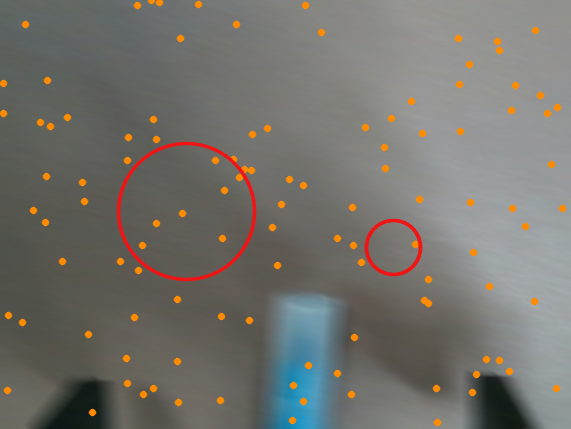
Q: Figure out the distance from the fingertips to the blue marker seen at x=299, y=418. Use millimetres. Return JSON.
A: {"answer_mm": 12}
